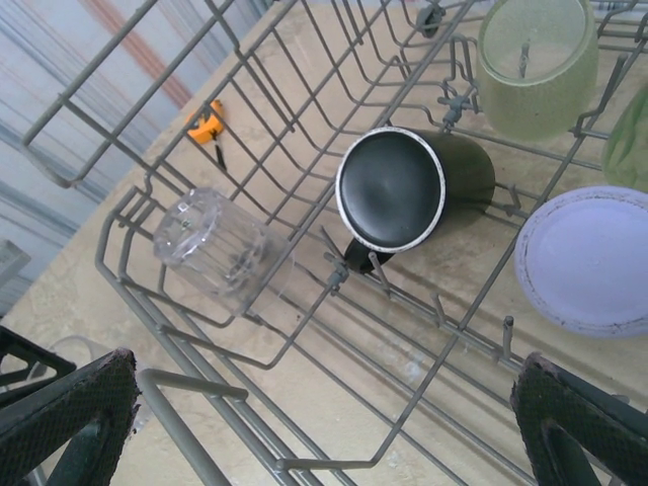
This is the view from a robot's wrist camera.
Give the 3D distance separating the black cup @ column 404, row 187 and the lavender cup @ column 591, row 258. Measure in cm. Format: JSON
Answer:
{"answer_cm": 11.7}
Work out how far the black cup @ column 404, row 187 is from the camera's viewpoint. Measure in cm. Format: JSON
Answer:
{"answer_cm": 25.1}
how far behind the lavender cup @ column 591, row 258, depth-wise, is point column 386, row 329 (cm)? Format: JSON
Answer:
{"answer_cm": 17.9}
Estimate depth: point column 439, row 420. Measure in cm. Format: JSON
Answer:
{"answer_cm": 28.7}
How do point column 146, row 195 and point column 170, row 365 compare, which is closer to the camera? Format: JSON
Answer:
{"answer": "point column 146, row 195"}
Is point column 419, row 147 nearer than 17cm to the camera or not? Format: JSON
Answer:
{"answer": false}
